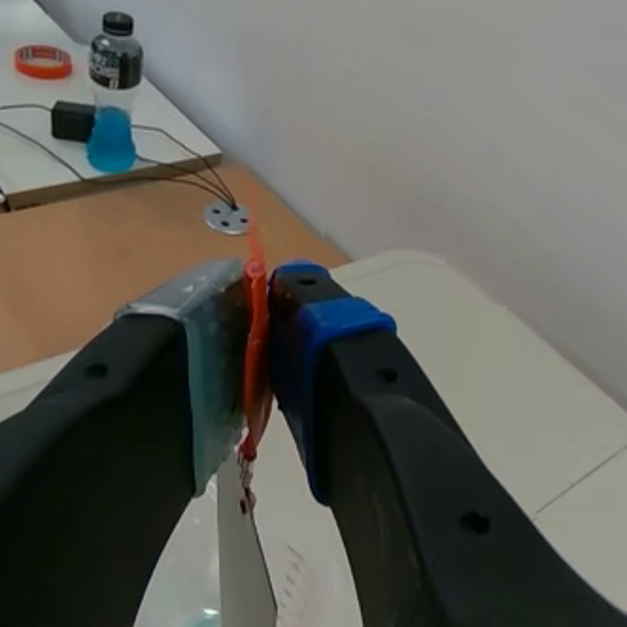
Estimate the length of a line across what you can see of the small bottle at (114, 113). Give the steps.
Actual size: about 23.2 cm
Endpoints: (112, 173), (118, 12)
Apparent size = sqrt((118 - 112)^2 + (173 - 12)^2) = 161 px
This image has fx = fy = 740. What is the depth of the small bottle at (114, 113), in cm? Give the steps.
Distance = focal length * actual size / apparent size = 740 * 23.2 / 161 = 106.6 cm
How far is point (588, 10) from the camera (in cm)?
68.8
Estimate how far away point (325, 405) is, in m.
0.103
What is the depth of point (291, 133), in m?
1.077
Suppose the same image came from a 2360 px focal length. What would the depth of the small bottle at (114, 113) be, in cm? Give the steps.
Distance = focal length * actual size / apparent size = 2360 * 23.2 / 161 = 340.1 cm
